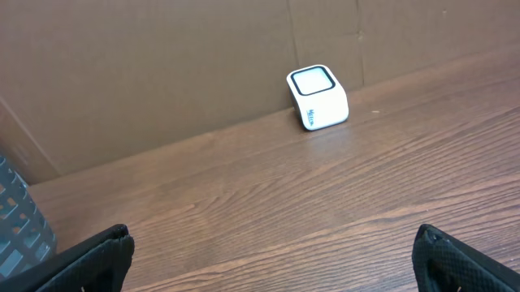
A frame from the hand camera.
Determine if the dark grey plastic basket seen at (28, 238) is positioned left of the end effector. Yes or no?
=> Yes
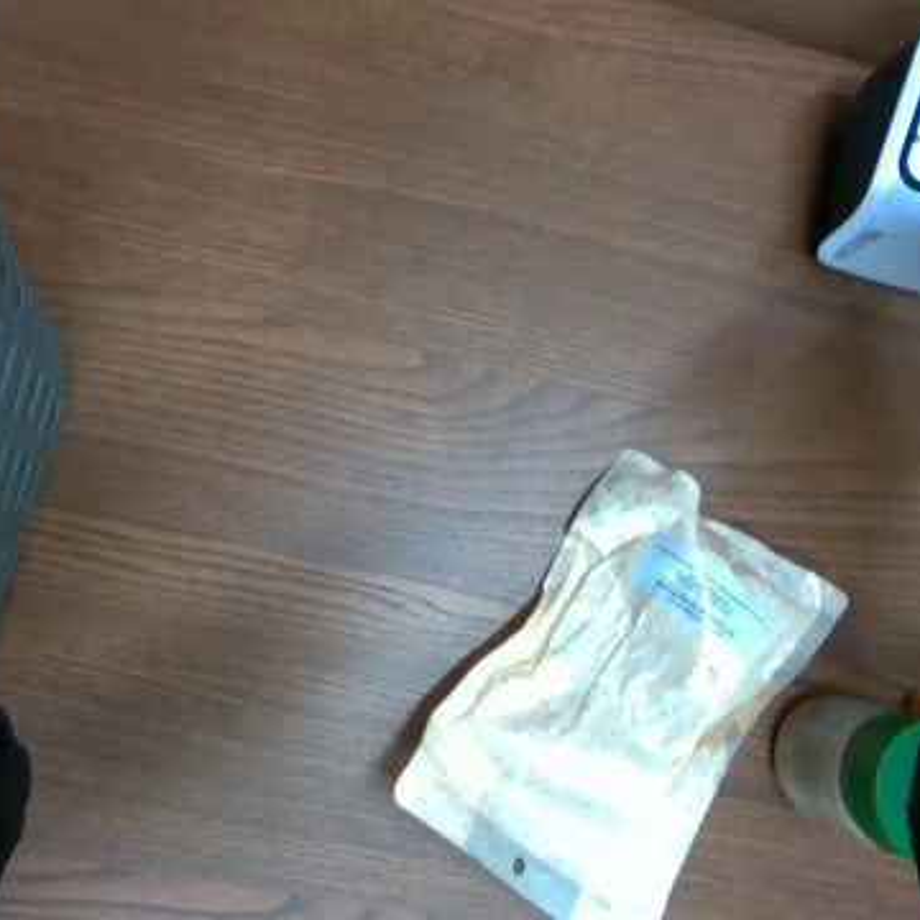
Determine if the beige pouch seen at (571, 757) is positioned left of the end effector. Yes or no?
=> No
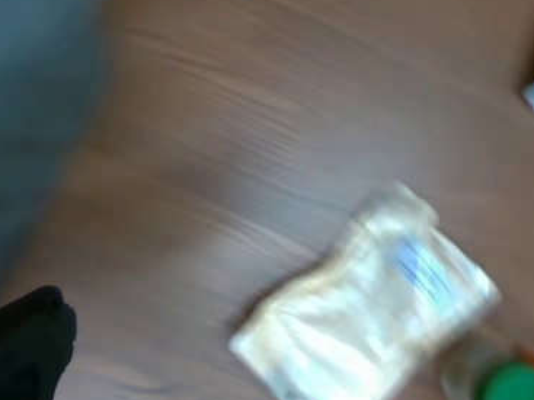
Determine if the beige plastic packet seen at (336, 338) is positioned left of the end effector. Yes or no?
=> No
